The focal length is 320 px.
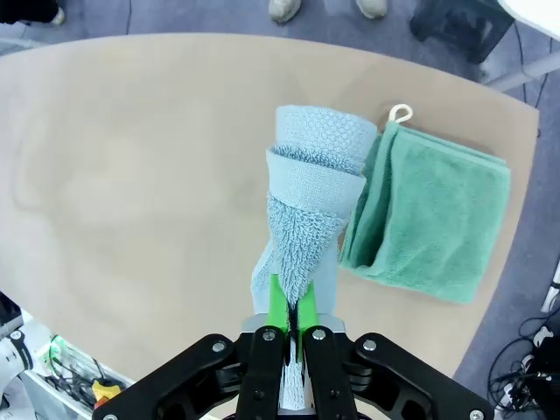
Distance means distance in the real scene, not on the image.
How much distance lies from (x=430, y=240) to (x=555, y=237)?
1.337m

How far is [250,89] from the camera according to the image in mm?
365

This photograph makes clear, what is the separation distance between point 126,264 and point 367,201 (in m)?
0.370

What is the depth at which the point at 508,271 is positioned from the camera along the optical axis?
3.771ft

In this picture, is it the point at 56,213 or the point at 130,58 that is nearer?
the point at 130,58

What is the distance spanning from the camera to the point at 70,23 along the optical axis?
54.71 inches

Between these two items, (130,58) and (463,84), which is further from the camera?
(130,58)

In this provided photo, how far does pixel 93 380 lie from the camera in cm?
74.2

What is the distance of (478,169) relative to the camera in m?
0.299

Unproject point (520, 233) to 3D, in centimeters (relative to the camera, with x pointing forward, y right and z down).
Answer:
(111.0, 104.8, 7.4)

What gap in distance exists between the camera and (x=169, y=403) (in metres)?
0.080

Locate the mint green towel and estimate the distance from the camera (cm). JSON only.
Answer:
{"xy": [426, 218], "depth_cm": 31.5}

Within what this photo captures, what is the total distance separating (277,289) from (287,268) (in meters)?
0.011

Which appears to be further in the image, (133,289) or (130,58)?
(133,289)

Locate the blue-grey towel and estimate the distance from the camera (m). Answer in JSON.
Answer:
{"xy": [306, 201], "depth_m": 0.126}

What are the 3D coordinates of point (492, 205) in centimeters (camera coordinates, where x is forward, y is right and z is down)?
(30.1, 23.6, -1.3)

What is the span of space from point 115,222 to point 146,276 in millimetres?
97

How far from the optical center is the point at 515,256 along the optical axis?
3.709ft

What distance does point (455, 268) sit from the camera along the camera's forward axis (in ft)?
1.049
